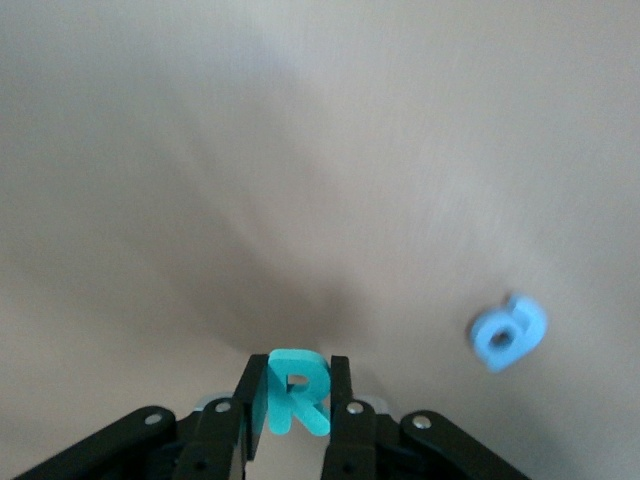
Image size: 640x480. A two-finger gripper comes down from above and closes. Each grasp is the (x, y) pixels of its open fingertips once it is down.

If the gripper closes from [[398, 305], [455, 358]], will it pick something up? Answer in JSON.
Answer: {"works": false, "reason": "misses"}

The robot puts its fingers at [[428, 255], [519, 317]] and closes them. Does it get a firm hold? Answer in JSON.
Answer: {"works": false, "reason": "finger_hits_object"}

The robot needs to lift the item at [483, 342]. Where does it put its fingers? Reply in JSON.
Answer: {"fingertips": [[475, 294], [534, 361]]}

